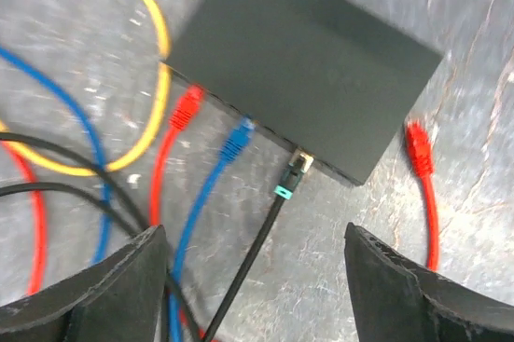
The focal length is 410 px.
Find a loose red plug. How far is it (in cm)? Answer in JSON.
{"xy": [418, 146], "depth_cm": 26.9}
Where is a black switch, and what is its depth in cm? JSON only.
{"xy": [307, 63], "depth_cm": 26.5}
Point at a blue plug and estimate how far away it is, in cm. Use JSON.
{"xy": [238, 140], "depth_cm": 27.4}
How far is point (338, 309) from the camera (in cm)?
28.0
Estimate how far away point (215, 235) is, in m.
0.29
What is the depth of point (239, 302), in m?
0.28
